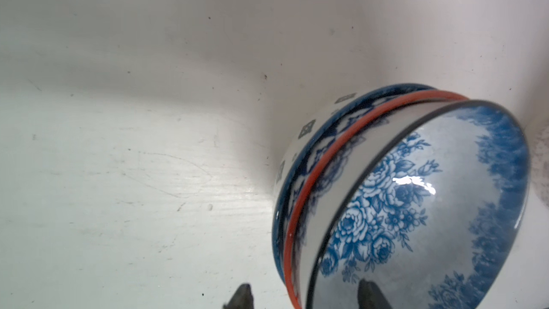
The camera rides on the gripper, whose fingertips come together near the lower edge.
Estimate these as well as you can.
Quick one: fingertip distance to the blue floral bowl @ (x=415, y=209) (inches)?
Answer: 3.8 inches
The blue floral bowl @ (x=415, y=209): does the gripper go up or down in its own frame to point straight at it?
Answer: down
